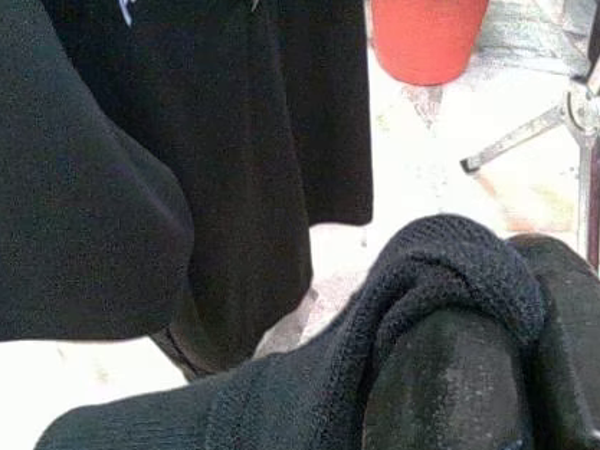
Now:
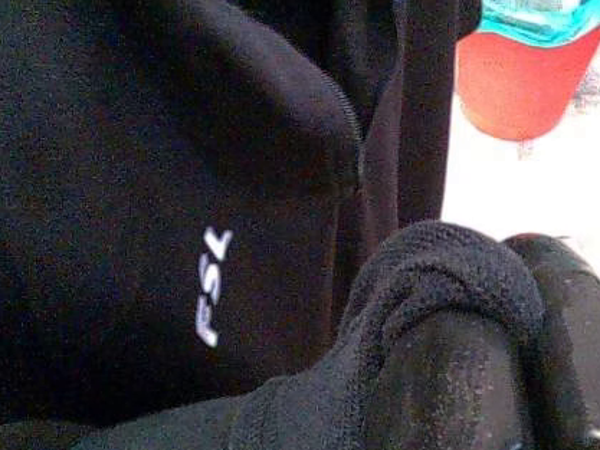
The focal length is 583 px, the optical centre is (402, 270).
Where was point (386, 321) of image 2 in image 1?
on the gripper
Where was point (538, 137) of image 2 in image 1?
[447, 81]
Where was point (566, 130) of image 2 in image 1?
[471, 75]
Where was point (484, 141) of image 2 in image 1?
[398, 87]
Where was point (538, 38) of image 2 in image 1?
out of view
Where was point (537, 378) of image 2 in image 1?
on the gripper
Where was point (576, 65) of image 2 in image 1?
[471, 9]
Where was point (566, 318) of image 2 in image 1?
on the gripper
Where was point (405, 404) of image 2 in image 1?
on the gripper
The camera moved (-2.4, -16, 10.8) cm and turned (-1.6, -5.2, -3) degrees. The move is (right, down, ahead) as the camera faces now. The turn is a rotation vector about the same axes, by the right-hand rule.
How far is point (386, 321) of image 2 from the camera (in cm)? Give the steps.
In image 1: it moves with the camera, so can't triangulate
Estimated depth ≈ 7.4 cm
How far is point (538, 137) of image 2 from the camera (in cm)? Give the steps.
In image 1: (447, 81)
Lens distortion: small
Without the rotation = (447, 81) rotated by (1.6, 5.2, 3) degrees = (512, 65)
Shift in y = 65 − 137 = -72 px
Pixels from centre = 65 − 270 = -205 px
Depth = (focal length × move down − pixels from centre × move ahead) / shift = (583 × (-16) − (-205) × 10.8) / (-72) = (-9328 − (-2214)) / (-72) = -7114 / (-72) = 98.8 cm
